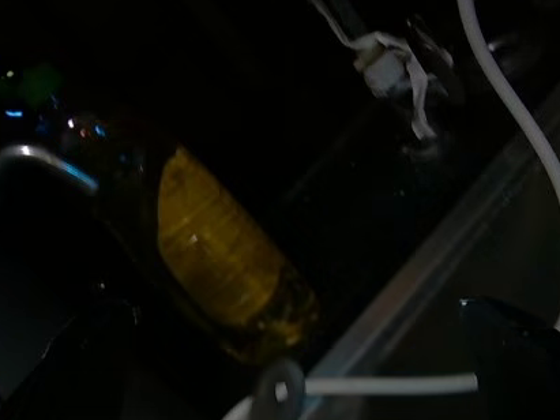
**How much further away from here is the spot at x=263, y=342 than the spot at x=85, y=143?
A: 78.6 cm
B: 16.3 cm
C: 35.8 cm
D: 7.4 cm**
D

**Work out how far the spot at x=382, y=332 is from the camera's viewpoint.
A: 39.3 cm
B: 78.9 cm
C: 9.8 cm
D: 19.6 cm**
A

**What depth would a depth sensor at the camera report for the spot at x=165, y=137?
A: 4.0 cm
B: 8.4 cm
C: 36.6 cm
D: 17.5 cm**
C

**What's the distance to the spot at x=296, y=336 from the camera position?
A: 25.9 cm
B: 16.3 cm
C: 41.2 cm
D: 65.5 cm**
C

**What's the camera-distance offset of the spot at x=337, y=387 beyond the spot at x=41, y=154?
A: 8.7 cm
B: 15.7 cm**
B

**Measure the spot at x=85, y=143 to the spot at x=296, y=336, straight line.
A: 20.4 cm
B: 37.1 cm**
A

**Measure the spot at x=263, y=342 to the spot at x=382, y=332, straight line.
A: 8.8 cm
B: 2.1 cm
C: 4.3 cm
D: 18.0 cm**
A

